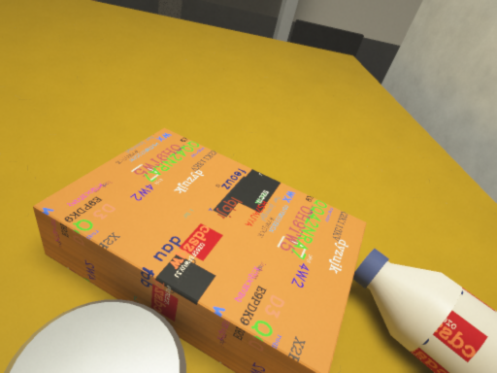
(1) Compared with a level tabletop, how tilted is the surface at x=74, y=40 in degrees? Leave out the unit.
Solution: 0
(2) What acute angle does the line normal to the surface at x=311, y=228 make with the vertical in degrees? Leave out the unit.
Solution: 0
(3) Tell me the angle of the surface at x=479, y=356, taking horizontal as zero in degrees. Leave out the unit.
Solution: 52
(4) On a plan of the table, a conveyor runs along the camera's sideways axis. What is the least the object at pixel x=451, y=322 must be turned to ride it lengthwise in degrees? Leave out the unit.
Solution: 44
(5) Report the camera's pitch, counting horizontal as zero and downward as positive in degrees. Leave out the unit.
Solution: 38
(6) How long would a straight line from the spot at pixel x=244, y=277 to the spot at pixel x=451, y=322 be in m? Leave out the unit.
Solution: 0.13
